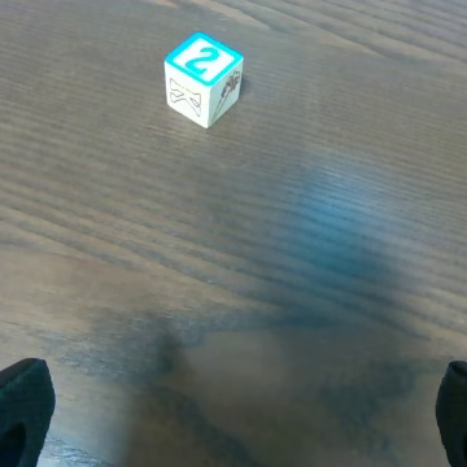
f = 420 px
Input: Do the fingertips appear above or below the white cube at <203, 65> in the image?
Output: Below
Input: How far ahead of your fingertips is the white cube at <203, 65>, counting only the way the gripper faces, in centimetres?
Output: ~15.1 centimetres
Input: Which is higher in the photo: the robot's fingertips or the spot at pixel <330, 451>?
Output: The robot's fingertips
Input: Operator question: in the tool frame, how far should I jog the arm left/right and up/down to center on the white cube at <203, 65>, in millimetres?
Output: Left: 19 millimetres, up: 56 millimetres
